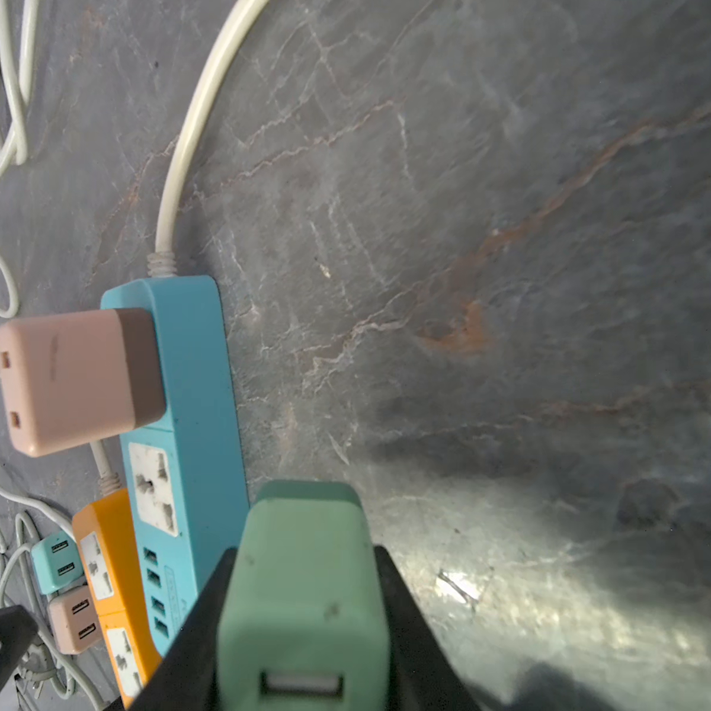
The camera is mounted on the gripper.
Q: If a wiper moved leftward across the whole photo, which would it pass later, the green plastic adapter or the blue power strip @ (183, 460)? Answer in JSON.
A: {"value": "the blue power strip"}
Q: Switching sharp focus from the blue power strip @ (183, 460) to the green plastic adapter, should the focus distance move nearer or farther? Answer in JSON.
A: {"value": "nearer"}
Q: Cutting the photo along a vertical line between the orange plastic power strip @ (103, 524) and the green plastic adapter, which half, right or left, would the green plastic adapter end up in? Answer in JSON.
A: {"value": "right"}
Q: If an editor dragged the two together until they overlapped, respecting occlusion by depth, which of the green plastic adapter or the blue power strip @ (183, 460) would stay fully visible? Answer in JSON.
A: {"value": "the green plastic adapter"}
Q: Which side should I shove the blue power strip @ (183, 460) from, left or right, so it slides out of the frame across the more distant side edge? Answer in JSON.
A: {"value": "left"}
